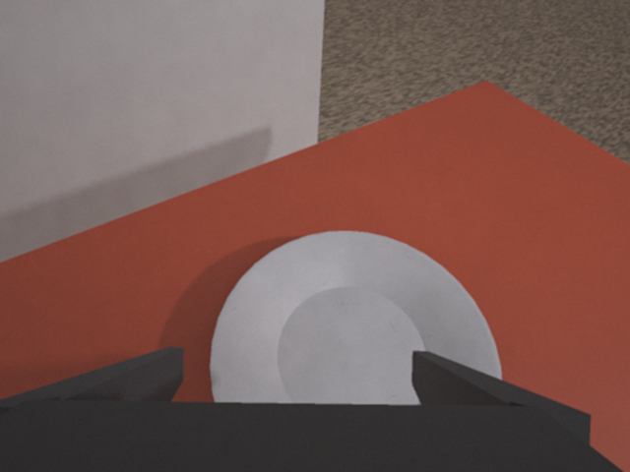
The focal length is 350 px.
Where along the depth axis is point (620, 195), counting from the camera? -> 287 millimeters
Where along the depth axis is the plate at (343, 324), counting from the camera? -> 207 millimeters
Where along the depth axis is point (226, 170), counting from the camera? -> 730 millimeters
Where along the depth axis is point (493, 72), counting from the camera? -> 1911 millimeters
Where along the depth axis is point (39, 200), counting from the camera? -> 561 millimeters
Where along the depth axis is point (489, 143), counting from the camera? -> 323 millimeters
